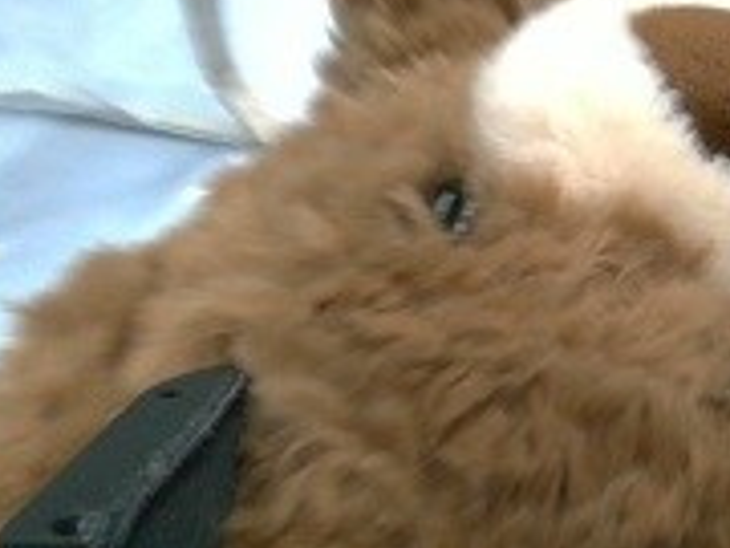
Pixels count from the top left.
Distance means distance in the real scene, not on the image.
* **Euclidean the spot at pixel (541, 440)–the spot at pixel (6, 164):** 29 cm
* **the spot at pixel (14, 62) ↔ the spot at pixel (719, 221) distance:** 34 cm
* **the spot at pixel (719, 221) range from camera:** 10 cm
